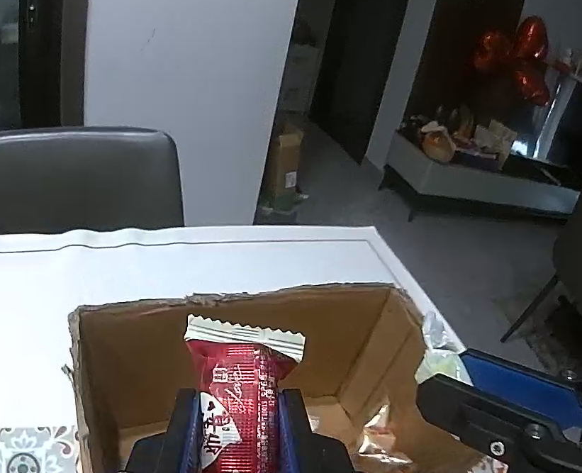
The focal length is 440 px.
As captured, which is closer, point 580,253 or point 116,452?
point 116,452

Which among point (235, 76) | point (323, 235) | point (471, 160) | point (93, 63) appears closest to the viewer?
point (323, 235)

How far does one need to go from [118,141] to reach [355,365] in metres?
0.440

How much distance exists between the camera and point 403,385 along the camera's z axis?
0.319 meters

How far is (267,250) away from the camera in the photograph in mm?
597

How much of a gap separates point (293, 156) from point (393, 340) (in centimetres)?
125.4

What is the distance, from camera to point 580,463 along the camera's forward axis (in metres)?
0.086

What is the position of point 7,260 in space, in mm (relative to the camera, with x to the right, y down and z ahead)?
(-349, 21, 459)

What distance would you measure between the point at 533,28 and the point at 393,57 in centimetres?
96.4

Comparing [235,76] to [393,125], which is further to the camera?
[393,125]

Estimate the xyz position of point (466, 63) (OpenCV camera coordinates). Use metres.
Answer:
(1.066, -1.055, 2.337)

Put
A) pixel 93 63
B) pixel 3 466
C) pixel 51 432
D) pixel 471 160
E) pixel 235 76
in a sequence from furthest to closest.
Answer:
pixel 471 160
pixel 235 76
pixel 93 63
pixel 51 432
pixel 3 466

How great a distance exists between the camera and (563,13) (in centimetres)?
229.6

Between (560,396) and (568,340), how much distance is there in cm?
214.0

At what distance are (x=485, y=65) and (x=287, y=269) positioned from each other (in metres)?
2.323

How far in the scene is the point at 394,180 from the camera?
2614 millimetres

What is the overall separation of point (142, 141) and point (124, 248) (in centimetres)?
16.3

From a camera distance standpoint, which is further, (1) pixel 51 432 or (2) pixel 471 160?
(2) pixel 471 160

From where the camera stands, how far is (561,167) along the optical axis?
303.5 centimetres

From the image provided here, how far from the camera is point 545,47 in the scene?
2.300 meters

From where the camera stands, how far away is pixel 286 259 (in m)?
0.589

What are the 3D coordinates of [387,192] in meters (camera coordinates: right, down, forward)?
(0.606, -0.282, 2.690)

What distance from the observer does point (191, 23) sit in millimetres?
1119
